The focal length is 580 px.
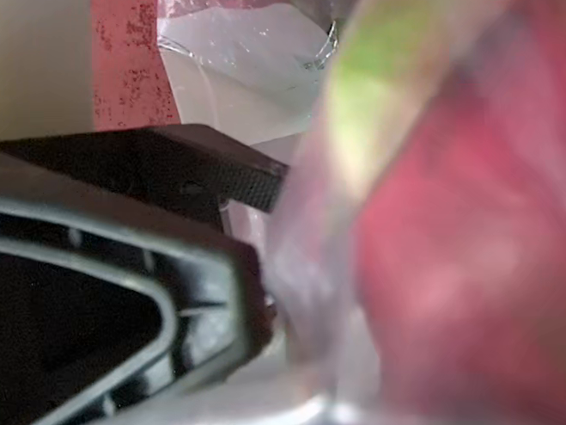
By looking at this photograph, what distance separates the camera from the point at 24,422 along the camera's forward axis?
120mm

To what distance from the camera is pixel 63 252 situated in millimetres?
105

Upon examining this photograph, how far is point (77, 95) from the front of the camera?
6.66 inches

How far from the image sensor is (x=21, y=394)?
0.125m

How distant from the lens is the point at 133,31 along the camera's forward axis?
2.124 feet

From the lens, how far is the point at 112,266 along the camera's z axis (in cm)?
10.2
